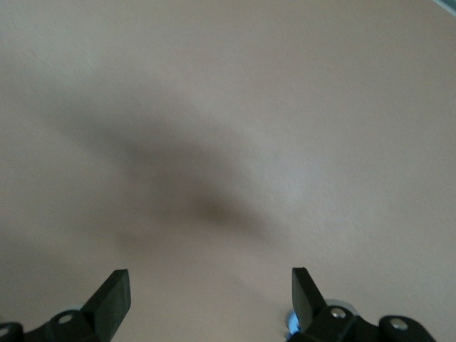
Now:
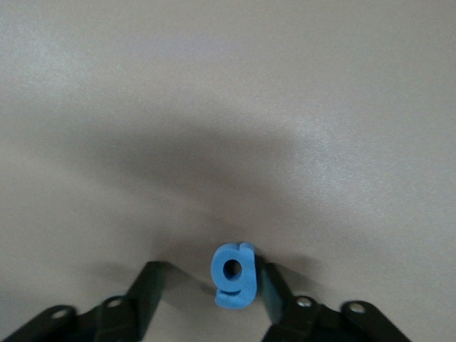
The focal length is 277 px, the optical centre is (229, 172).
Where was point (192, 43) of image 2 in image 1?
[309, 201]
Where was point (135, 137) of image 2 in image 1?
[265, 248]
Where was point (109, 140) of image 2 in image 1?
[249, 247]
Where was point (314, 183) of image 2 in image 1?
[361, 290]
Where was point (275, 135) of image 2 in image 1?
[345, 260]
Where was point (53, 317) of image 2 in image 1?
on the gripper
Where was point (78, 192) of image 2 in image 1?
[224, 274]
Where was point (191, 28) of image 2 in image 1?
[310, 193]
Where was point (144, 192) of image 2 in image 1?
[264, 281]
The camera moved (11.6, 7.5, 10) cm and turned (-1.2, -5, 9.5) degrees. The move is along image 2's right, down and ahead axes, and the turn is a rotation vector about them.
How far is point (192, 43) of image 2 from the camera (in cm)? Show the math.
In image 1: (309, 201)
Lens distortion: small
With the camera's turn undone = (309, 201) rotated by (1.2, 5, -9.5) degrees = (339, 180)
Parallax in x = 339 - 192 = 147 px
Pixels from centre = 339 - 229 = 110 px
Depth = (focal length * move right - pixels from centre * move ahead) / parallax = (277 * 11.6 - 110 * 10) / 147 = (3213.2 - 1100) / 147 = 2113.2 / 147 = 14.4 cm
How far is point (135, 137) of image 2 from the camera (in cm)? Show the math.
In image 1: (265, 248)
Lens distortion: small
With the camera's turn undone = (265, 248) rotated by (1.2, 5, -9.5) degrees = (301, 234)
Parallax in x = 301 - 135 = 166 px
Pixels from centre = 301 - 229 = 72 px
Depth = (focal length * move right - pixels from centre * move ahead) / parallax = (277 * 11.6 - 72 * 10) / 166 = (3213.2 - 720) / 166 = 2493.2 / 166 = 15.0 cm
